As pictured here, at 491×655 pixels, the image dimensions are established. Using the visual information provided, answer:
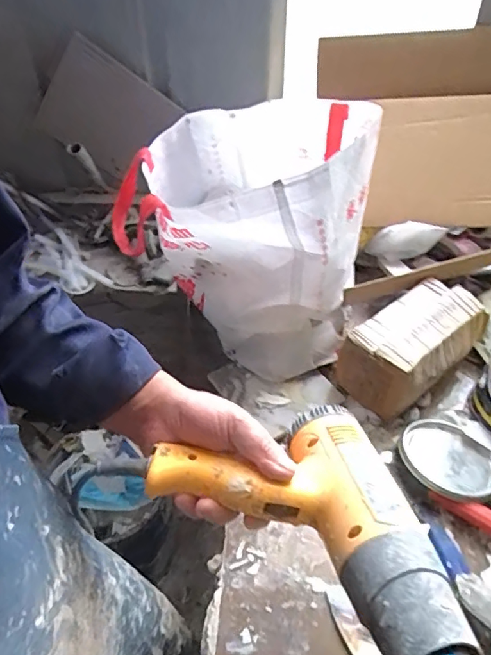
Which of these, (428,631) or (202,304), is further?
(202,304)

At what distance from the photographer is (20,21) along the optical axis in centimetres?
97.6

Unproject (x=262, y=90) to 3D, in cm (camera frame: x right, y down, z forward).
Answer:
(3.4, -48.0, 106.0)

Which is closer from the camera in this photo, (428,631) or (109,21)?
(428,631)

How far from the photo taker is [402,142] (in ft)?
2.921

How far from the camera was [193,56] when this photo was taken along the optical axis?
3.378ft

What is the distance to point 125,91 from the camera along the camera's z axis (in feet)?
3.407

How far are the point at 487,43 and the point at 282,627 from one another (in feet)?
2.962

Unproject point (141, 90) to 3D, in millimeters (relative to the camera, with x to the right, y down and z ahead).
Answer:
(-205, -469, 1029)

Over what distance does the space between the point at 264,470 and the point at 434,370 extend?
0.406 meters

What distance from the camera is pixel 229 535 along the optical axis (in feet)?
2.075

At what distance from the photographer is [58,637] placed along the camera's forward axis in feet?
1.082

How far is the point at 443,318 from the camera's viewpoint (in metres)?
0.736

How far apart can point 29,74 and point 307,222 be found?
0.751 metres

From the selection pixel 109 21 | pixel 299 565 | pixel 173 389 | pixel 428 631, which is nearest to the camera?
pixel 428 631

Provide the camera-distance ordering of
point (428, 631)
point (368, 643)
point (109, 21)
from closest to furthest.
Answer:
1. point (428, 631)
2. point (368, 643)
3. point (109, 21)

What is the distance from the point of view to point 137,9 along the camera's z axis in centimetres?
97.6

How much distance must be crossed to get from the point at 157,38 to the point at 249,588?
96.9 centimetres

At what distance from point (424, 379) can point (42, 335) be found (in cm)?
50.0

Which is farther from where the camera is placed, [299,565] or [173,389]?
[299,565]

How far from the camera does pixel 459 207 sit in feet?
2.876

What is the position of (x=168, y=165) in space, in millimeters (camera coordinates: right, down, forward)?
(-115, -242, 778)

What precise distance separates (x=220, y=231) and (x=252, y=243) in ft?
0.178
